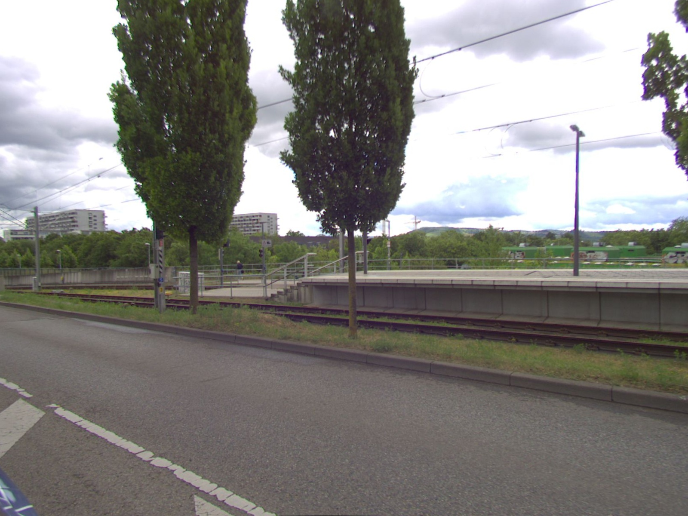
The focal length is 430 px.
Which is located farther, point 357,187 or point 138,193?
point 138,193

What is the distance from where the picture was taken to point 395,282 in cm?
1369

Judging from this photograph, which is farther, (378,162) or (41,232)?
(41,232)

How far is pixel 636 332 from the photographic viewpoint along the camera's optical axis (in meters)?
9.39

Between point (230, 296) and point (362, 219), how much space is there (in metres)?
13.2

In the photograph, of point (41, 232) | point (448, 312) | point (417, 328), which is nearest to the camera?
point (417, 328)

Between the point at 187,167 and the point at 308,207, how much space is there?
168 inches

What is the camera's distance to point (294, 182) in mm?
8188

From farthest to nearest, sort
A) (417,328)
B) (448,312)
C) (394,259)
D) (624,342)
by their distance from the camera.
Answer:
(394,259) → (448,312) → (417,328) → (624,342)

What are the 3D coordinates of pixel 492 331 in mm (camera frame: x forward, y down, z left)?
(9703, 1593, -3322)

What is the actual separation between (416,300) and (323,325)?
3474 mm

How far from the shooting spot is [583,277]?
11007 millimetres

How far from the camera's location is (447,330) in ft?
33.1

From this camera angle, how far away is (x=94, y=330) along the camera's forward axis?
10.0 metres

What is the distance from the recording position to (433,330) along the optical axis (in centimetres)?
1048

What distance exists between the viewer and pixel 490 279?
1184 centimetres

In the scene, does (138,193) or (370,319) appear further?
(370,319)

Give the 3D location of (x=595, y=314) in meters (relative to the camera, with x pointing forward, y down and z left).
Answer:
(11.09, 1.37, -6.36)

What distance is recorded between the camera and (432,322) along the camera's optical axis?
1149 cm

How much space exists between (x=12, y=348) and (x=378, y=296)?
10.2 metres

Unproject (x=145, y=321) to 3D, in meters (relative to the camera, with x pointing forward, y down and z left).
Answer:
(10.13, 1.48, 4.77)

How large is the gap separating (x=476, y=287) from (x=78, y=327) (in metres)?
10.8

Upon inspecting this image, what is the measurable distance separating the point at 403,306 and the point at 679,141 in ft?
30.9
